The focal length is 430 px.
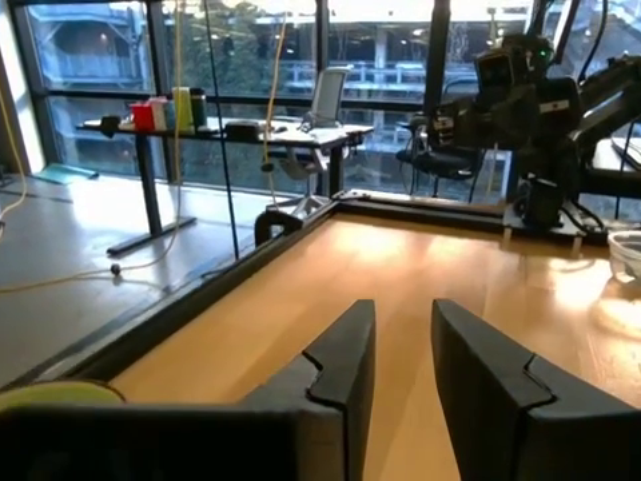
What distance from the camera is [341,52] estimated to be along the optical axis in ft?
10.84

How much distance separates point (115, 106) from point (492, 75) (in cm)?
414.9

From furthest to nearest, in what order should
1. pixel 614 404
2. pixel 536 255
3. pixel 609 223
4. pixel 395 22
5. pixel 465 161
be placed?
pixel 395 22 > pixel 465 161 > pixel 609 223 > pixel 536 255 > pixel 614 404

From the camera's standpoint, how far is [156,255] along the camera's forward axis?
276.7 cm

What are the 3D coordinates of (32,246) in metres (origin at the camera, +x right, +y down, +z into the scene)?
(-1.819, 0.039, 2.874)

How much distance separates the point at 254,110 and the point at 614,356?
347.7 centimetres

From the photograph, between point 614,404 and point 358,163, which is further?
point 358,163

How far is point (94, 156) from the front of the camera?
14.062 ft

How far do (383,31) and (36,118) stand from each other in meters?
3.36

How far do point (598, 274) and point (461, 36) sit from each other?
285.6cm

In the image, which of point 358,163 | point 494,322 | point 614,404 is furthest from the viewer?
point 358,163

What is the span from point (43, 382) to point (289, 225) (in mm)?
487

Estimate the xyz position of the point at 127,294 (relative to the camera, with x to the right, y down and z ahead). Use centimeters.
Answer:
(-98.7, 27.9, 229.7)

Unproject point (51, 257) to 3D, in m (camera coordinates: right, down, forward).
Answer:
(-1.611, 0.102, 2.716)

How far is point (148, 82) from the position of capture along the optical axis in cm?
383.6

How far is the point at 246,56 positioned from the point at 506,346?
12.241ft

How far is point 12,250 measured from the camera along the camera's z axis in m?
2.83

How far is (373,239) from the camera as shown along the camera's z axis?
0.69 m

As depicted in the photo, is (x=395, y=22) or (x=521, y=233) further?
(x=395, y=22)

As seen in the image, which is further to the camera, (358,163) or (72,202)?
(72,202)

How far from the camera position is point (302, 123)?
8.129 ft

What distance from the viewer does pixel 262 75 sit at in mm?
3458

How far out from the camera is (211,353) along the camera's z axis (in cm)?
41.4
